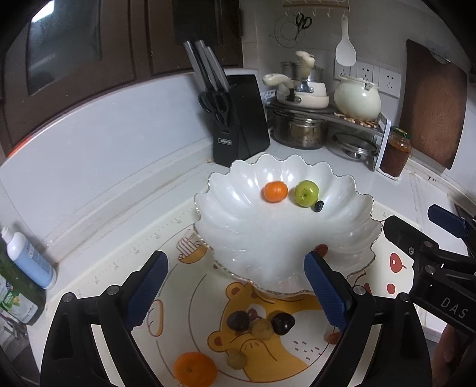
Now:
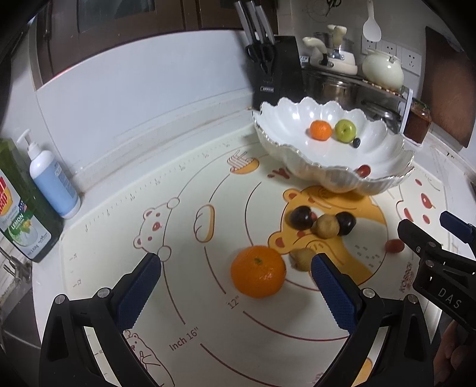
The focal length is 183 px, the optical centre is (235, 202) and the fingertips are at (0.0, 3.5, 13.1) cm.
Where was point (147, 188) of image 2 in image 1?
[107, 272]
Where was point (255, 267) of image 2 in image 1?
[188, 374]
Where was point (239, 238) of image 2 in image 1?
[183, 335]
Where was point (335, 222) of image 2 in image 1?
[267, 330]
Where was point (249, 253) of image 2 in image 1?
[183, 362]
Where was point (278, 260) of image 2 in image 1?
[209, 366]
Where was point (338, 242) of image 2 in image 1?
[276, 340]
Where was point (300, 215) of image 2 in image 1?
[235, 321]
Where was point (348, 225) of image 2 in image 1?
[285, 327]
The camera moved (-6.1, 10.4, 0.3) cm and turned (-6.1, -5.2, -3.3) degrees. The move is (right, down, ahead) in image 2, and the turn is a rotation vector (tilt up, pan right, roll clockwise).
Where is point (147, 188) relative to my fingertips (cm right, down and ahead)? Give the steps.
In image 1: (107, 272)
Lens distortion: too large to triangulate
Depth by eye ~ 27.1 cm
Right of the camera ~ -14.3 cm
Down from the camera ~ -2.2 cm
Offset = (right, down, depth) - fingertips = (-14.3, -2.2, 27.1) - (0.0, 3.5, 13.1) = (-14.3, -5.7, 14.0) cm
Between the fingers? no
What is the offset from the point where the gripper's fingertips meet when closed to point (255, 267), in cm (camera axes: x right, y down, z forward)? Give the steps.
In image 1: (188, 374)
Lens distortion: too large to triangulate
Depth by eye ~ 13.5 cm
Right of the camera ~ 1.5 cm
Down from the camera ~ 5.0 cm
Offset = (right, down, depth) - fingertips = (1.5, 5.0, 13.5) - (0.0, 3.5, 13.1) = (1.5, 1.5, 0.4) cm
Between the fingers? maybe
